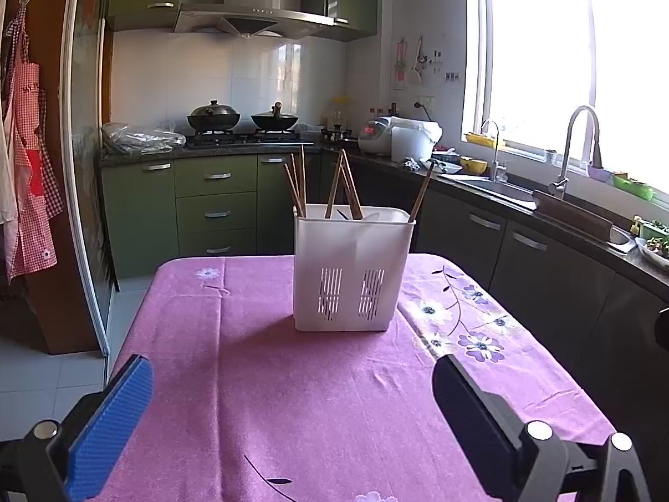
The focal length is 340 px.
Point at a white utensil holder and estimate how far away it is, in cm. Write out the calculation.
Position in the image: (349, 264)
Edges: (293, 267), (403, 271)
Size in the image = sqrt((403 - 293)**2 + (271 - 267)**2) = 110 px
Real size ~ 13.7 cm
Depth = focal length * real size / size in the image = 340 * 13.7 / 110 = 42.3 cm
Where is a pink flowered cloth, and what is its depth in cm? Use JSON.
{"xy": [290, 475], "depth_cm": 25.7}
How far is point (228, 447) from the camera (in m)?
0.278
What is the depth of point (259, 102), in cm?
223.4
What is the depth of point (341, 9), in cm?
177.4
